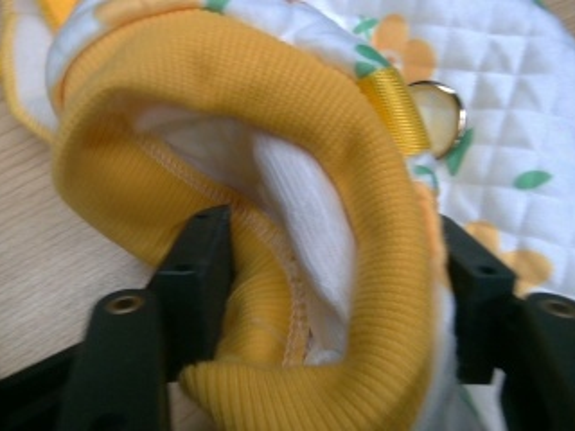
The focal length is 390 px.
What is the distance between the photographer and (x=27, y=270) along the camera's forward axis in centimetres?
10.5

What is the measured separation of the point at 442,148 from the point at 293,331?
2.83 inches

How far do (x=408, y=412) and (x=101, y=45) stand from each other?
0.091 meters

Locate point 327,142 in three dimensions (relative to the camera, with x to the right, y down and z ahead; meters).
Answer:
(0.007, -0.013, 0.070)

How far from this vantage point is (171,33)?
0.244 ft

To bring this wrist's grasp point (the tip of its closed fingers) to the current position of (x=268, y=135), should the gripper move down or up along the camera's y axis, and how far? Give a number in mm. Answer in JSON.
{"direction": "up", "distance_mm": 24}

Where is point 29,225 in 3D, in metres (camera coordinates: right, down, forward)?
(-0.074, 0.003, 0.110)

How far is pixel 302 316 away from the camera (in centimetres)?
8.3

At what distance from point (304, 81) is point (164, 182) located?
3.8 centimetres

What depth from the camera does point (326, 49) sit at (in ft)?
0.253

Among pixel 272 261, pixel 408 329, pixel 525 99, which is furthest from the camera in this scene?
pixel 525 99

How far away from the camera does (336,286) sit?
0.227ft

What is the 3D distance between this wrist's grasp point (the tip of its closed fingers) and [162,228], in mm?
43

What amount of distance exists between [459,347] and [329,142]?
4.4cm

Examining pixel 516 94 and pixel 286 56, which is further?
pixel 516 94

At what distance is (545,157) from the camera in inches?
4.10

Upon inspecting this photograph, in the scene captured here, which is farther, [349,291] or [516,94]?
[516,94]

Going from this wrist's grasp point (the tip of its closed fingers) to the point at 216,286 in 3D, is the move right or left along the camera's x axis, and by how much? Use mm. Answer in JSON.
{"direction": "left", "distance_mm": 21}

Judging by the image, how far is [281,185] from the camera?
0.073m

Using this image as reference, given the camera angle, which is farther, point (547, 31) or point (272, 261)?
point (547, 31)

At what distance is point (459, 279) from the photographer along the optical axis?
72mm

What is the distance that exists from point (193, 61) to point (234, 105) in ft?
0.038

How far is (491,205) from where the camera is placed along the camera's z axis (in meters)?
0.107

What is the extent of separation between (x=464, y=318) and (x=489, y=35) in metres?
0.087

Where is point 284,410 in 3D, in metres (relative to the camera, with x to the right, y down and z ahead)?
(0.000, 0.031, 0.062)

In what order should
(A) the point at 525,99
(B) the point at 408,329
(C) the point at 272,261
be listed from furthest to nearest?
1. (A) the point at 525,99
2. (C) the point at 272,261
3. (B) the point at 408,329

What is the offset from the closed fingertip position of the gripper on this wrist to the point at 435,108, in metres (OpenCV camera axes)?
(0.037, -0.040, 0.004)
